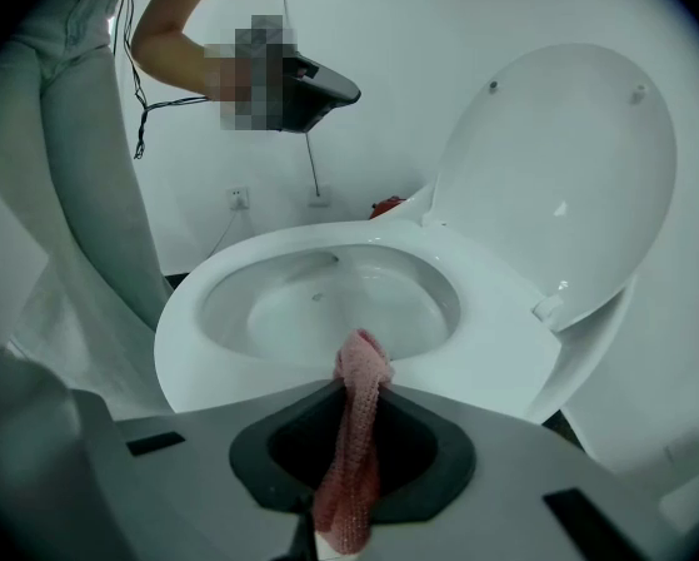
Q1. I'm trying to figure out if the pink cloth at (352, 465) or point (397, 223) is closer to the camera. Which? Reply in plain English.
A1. From the camera's viewpoint, the closer of the pink cloth at (352, 465) and point (397, 223) is the pink cloth at (352, 465).

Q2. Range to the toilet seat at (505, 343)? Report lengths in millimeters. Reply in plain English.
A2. From the lens, the toilet seat at (505, 343) is about 132 millimeters away.

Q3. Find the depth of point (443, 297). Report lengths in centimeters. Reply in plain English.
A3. The camera sees point (443, 297) at a depth of 27.9 centimeters.

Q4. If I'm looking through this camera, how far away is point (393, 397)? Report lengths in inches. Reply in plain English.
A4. Point (393, 397) is at a depth of 3.1 inches.

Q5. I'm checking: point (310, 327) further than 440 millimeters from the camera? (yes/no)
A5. No.

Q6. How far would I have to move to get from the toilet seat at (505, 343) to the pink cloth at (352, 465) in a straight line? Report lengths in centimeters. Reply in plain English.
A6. The estimated distance from the pink cloth at (352, 465) to the toilet seat at (505, 343) is 15.4 centimeters.

